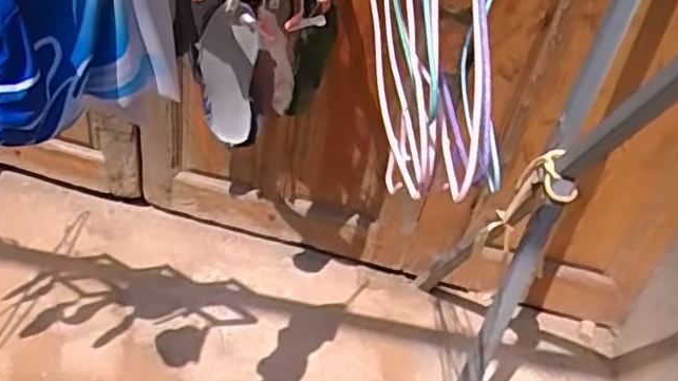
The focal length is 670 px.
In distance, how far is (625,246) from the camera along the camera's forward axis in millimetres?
1422

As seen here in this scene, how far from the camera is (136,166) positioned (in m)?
1.48

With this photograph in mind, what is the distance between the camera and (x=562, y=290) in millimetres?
1515

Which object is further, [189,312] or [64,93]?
[189,312]

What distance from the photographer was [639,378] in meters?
1.40

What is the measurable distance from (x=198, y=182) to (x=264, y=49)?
0.56 m

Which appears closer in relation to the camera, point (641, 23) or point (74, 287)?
point (641, 23)

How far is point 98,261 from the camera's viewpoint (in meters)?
1.49

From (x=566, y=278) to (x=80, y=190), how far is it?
112.6 cm

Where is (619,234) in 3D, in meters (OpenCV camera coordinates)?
(0.533, 0.082, 1.402)

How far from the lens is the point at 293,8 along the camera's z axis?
38.80 inches

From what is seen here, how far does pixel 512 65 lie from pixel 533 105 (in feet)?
0.30

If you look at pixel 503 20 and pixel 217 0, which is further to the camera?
pixel 503 20

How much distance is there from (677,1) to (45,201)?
1370 millimetres

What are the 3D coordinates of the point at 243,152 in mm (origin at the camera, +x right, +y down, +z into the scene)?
(-208, -82, 1424)

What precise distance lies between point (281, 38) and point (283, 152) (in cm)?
43.7

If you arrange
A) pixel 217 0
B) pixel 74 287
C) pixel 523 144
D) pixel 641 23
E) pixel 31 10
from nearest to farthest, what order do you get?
pixel 31 10 < pixel 217 0 < pixel 641 23 < pixel 523 144 < pixel 74 287

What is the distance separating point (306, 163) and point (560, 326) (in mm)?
657

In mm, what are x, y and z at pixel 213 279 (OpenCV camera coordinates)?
(-288, 201, 1513)

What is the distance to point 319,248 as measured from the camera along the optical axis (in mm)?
1568

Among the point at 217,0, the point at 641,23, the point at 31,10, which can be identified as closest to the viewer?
the point at 31,10

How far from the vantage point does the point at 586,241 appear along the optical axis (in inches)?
56.07

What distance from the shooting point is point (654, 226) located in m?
1.36
